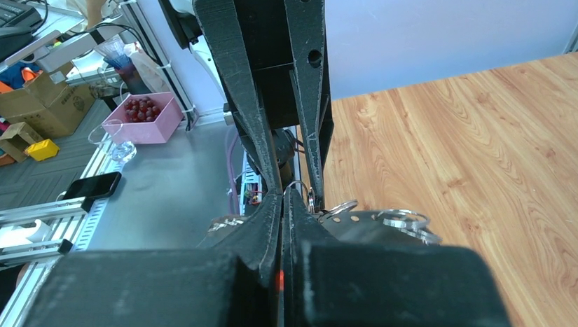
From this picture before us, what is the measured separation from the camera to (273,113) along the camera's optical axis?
8.31 inches

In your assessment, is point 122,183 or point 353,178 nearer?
point 353,178

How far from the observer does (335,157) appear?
25.96 inches

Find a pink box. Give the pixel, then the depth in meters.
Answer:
(140, 116), 0.824 meters

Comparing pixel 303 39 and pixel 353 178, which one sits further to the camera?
pixel 353 178

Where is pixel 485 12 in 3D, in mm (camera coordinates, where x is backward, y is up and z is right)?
(-700, 351, 457)

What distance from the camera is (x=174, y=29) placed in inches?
18.81

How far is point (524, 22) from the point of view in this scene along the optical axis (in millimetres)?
720

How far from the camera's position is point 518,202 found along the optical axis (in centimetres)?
50.6

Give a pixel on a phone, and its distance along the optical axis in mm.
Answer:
[94, 184], 737 mm

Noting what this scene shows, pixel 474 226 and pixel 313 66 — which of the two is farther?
pixel 474 226

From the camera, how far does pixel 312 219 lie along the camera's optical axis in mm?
102

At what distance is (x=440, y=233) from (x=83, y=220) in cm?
75.1

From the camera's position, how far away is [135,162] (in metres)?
0.787

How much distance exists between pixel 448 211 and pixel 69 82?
1473 millimetres

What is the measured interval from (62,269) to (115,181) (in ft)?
2.657

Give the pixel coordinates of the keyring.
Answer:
(311, 200)

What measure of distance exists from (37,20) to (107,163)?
41.8 cm

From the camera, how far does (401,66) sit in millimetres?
789

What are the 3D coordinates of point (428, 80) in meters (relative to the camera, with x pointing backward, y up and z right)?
(-0.822, 0.226, 0.380)
